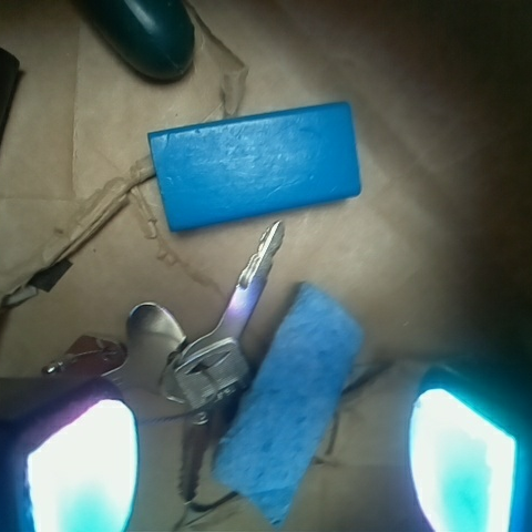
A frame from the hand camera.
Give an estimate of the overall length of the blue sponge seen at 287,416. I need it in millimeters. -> 64 millimeters
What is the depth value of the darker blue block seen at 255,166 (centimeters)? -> 10.9 centimeters
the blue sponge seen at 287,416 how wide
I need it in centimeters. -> 2.8 centimeters
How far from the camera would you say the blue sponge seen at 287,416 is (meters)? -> 0.108 meters
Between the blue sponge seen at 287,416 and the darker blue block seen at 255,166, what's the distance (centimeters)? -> 7.5 centimeters
